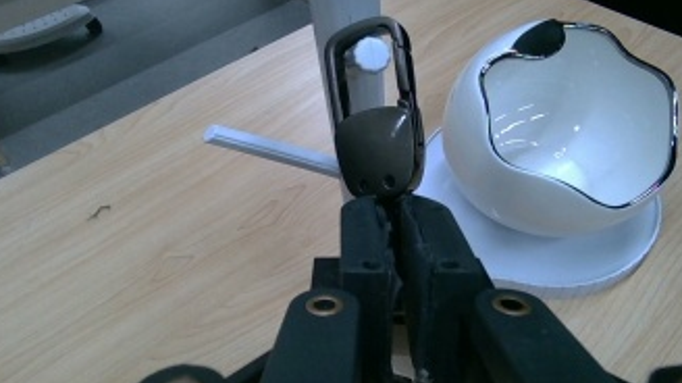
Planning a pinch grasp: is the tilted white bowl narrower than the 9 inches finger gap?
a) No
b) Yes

b

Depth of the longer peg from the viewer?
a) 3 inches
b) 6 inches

b

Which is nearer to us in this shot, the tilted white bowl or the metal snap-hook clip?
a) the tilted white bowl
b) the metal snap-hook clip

b

